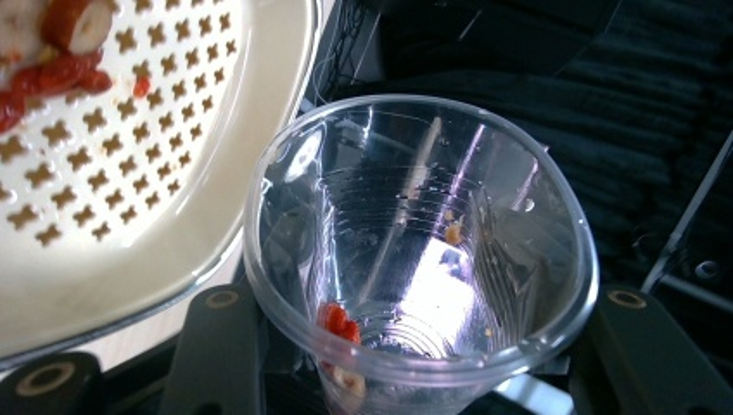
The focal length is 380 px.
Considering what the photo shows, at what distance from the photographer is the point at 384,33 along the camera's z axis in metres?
2.24

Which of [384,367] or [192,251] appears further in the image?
[192,251]

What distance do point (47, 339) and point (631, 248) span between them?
100.47 inches

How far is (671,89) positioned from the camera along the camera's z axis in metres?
1.94

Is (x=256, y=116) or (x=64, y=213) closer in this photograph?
(x=64, y=213)

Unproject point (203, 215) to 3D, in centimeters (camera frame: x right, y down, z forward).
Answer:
(-7.1, 0.4, 16.4)

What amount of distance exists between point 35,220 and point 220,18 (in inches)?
3.61

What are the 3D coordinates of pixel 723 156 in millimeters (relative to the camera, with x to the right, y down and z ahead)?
(1836, -260, 1918)

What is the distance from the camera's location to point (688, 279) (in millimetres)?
1900

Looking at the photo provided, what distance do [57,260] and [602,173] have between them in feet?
7.89

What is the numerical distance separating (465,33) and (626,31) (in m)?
0.94

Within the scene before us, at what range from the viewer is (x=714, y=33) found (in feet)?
6.14

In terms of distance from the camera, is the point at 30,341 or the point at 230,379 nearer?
the point at 230,379

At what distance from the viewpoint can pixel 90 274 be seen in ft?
0.41

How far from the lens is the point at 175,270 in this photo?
14.8 cm

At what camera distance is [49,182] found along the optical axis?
0.10 meters

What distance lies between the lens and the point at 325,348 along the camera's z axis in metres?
0.06
